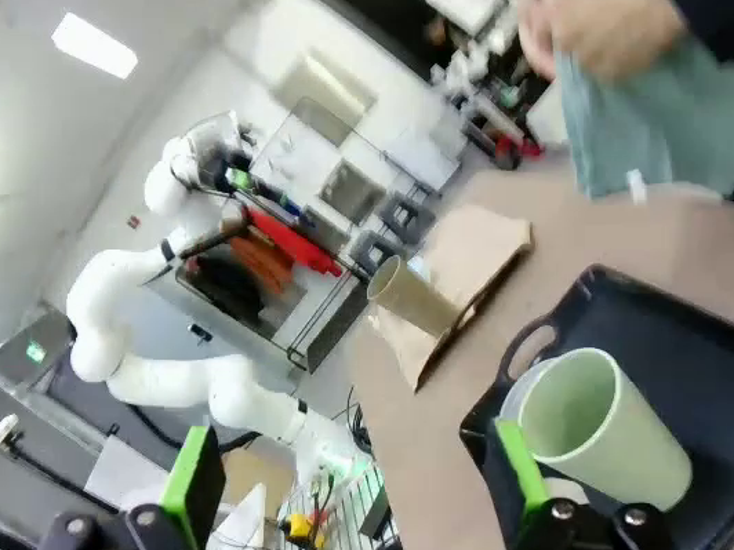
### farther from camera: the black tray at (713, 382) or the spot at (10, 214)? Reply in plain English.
For the black tray at (713, 382) versus the spot at (10, 214), the deeper object is the spot at (10, 214).

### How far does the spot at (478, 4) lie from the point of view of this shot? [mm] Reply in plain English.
Relative to the camera, the spot at (478, 4) sits at a depth of 2950 millimeters.

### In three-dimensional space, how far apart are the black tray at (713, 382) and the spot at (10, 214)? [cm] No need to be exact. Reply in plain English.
The distance of the black tray at (713, 382) from the spot at (10, 214) is about 358 centimeters.

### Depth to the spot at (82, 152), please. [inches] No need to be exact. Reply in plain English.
Seen from the camera, the spot at (82, 152) lies at a depth of 131 inches.

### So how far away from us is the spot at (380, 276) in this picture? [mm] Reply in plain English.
The spot at (380, 276) appears at a camera distance of 879 millimeters.

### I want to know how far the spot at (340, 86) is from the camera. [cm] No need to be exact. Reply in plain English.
The distance between the lens and the spot at (340, 86) is 445 centimeters.

